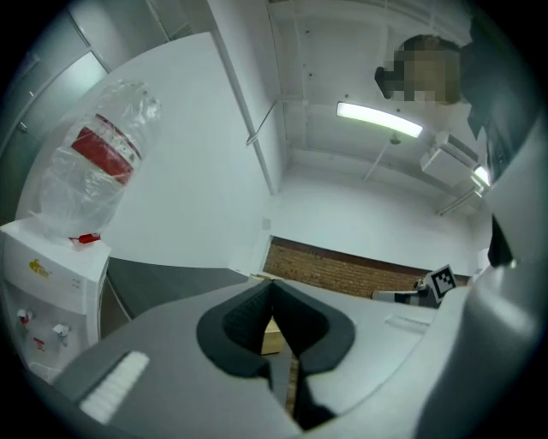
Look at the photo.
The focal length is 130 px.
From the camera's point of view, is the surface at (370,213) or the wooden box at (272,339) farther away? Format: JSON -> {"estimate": "surface at (370,213)"}
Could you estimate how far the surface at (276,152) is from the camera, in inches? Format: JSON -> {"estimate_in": 72.6}
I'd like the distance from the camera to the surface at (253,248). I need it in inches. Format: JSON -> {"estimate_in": 80.4}
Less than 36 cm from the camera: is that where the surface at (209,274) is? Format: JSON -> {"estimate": false}
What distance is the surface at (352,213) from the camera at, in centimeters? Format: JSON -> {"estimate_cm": 206.6}
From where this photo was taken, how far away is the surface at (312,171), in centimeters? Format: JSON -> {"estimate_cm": 249.9}
